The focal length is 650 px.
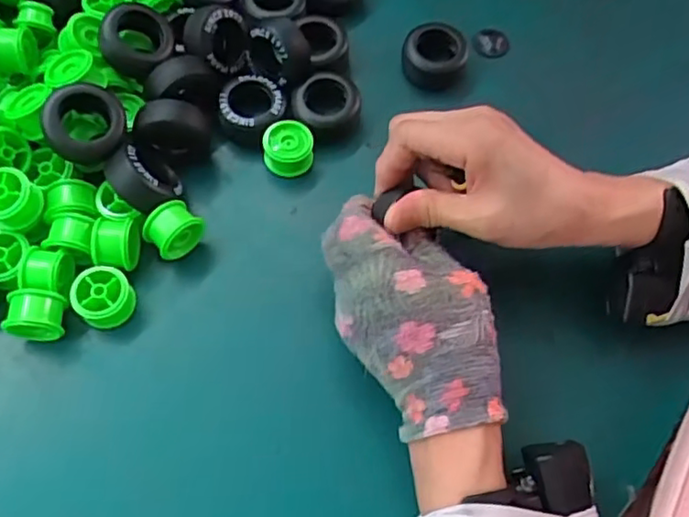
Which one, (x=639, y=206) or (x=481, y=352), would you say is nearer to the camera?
(x=481, y=352)

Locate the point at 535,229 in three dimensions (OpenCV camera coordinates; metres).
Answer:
(0.105, -0.016, 0.358)

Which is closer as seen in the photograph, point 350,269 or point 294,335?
point 350,269

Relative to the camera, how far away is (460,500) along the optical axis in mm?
314

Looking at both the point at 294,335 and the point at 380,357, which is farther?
the point at 294,335

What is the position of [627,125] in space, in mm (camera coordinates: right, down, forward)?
(213, -101, 491)

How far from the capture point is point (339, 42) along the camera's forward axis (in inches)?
18.89

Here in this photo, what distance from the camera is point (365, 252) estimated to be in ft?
1.158

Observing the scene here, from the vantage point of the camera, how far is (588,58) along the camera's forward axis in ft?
1.679

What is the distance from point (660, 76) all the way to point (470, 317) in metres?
0.290

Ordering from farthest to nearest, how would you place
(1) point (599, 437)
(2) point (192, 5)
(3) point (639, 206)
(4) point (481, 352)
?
(2) point (192, 5) → (1) point (599, 437) → (3) point (639, 206) → (4) point (481, 352)

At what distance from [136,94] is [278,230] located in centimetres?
13.7

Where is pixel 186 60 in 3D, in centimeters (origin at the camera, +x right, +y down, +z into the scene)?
(-10.3, -12.8, 42.2)

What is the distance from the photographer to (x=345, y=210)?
1.234ft

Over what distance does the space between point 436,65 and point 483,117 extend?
0.143 m

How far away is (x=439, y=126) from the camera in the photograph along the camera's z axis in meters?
0.363

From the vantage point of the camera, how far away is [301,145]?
0.441m

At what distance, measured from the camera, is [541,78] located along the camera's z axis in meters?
0.506

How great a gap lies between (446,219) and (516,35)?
8.97 inches

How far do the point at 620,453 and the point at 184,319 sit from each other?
287 mm

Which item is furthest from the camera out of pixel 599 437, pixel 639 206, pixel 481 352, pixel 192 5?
pixel 192 5

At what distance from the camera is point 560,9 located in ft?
1.743

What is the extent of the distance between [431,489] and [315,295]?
148mm
